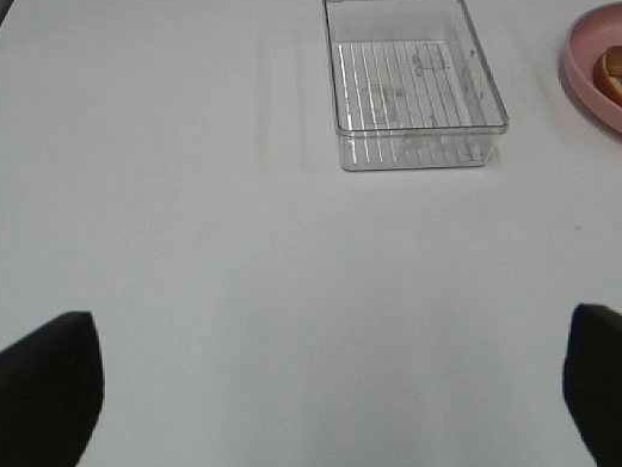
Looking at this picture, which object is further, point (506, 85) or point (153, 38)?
point (153, 38)

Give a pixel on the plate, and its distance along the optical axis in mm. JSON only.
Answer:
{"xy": [579, 67], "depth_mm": 544}

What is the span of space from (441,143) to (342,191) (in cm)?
8.7

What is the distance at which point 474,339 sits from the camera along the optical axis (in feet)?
1.273

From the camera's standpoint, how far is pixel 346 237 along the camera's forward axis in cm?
43.8

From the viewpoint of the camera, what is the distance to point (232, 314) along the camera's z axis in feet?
1.311

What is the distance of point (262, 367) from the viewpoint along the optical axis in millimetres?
378

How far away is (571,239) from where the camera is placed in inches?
17.20

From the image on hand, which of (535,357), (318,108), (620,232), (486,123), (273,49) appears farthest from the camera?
(273,49)

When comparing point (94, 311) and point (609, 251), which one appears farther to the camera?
point (609, 251)

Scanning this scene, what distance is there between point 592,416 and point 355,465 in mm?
251

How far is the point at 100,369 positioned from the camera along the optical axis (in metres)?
0.125

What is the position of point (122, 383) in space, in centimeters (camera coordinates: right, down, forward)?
(-11.4, 9.1, 37.2)

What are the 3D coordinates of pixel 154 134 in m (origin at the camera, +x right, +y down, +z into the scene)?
(-0.132, -0.084, 0.501)

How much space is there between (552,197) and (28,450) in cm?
43.8

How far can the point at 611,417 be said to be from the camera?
105 millimetres

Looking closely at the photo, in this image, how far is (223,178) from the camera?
1.549ft

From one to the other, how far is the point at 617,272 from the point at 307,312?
22.4 cm
